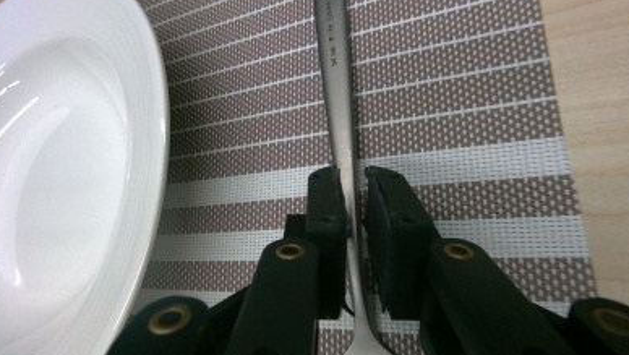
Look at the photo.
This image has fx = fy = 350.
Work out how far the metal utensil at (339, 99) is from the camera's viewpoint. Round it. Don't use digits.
Thirteen centimetres
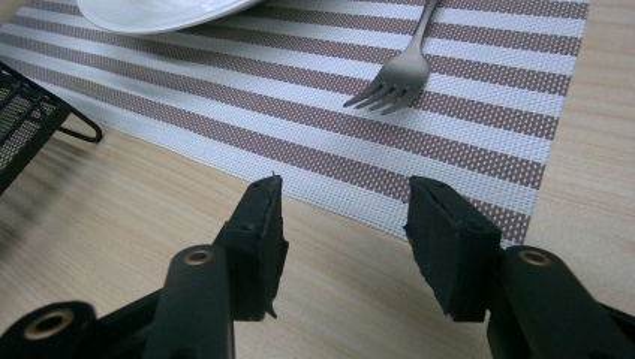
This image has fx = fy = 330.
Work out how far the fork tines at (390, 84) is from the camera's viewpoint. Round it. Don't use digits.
Sixteen centimetres
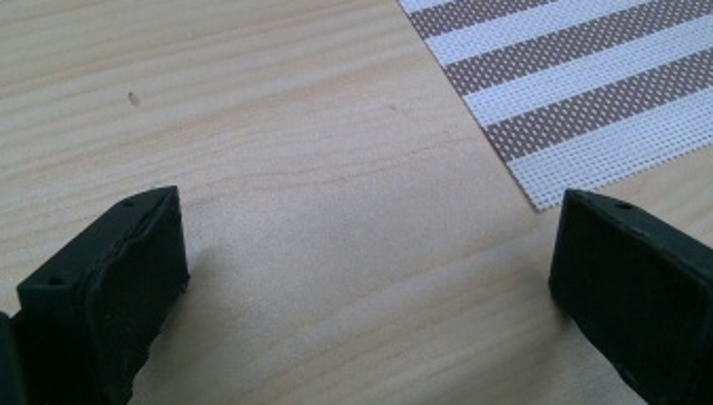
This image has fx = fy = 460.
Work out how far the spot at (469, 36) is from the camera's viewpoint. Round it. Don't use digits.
Fourteen centimetres
